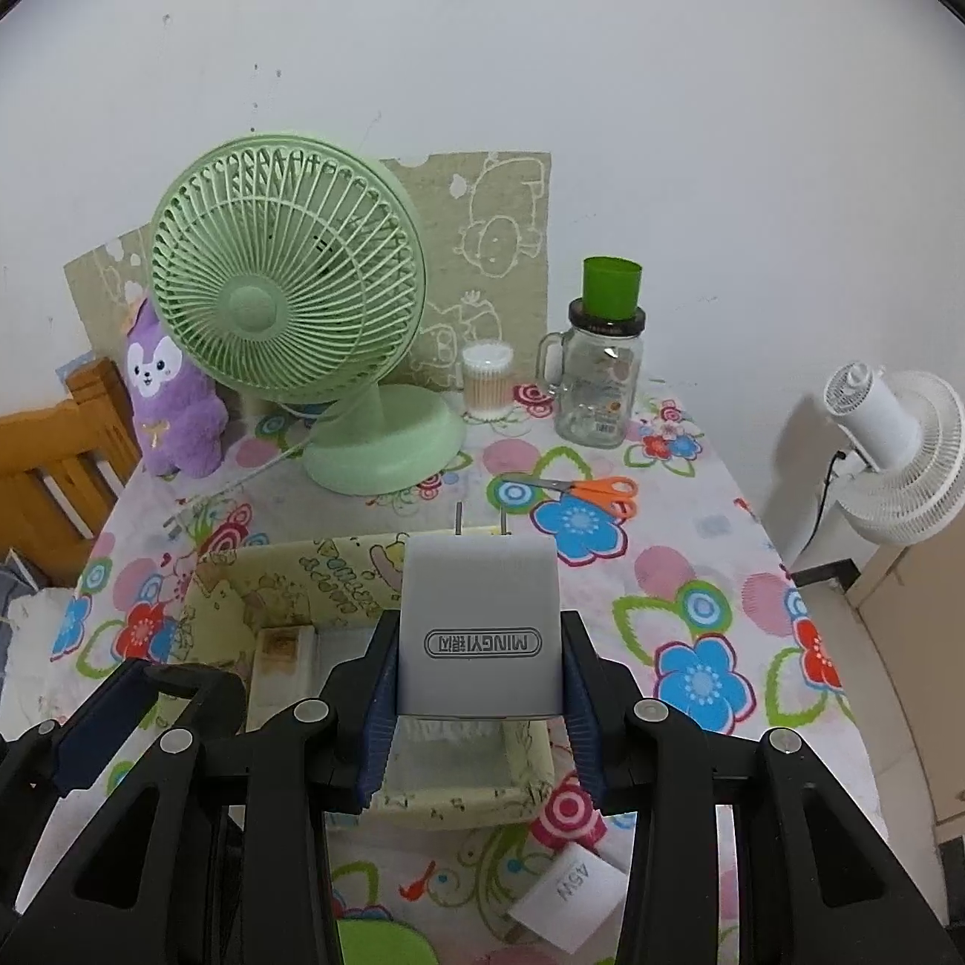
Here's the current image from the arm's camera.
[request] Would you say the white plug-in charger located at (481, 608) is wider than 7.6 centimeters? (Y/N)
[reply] N
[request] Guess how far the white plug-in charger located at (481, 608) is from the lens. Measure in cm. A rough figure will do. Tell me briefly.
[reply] The range from the camera to the white plug-in charger located at (481, 608) is 11 centimeters.
